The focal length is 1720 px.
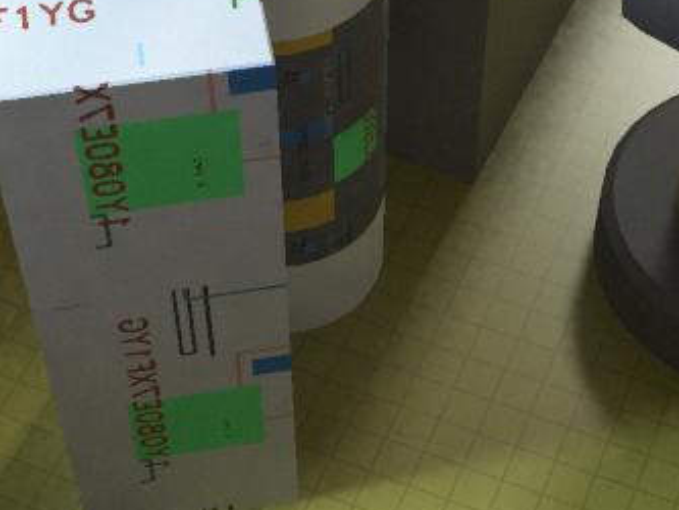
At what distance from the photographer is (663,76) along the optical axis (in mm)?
703

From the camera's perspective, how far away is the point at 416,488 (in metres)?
0.587

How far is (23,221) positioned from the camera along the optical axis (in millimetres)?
444

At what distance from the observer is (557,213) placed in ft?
2.164

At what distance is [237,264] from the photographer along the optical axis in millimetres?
474
